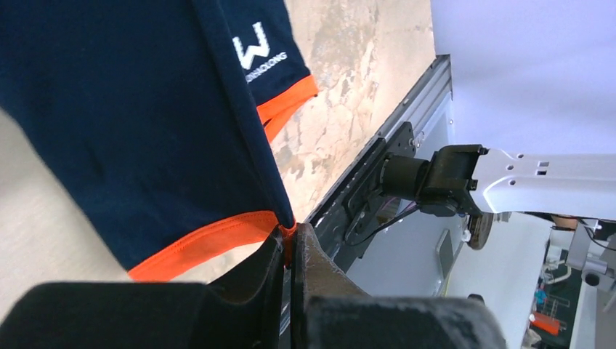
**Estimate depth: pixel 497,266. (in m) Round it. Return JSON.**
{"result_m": 2.52}

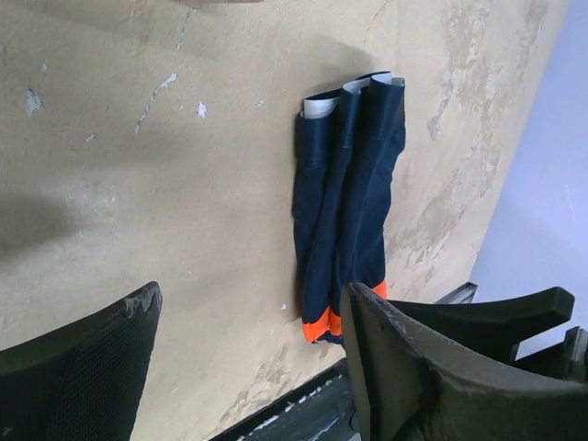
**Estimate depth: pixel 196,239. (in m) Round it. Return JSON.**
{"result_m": 0.21}

